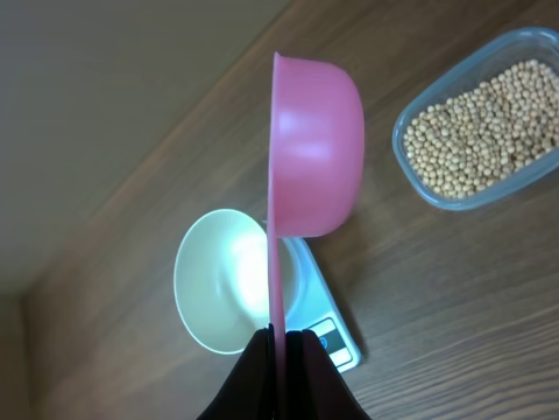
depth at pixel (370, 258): 444 millimeters
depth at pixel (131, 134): 664 millimeters
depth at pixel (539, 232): 347 millimeters
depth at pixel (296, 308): 465 millimeters
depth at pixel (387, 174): 442 millimeters
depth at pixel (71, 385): 817 millimeters
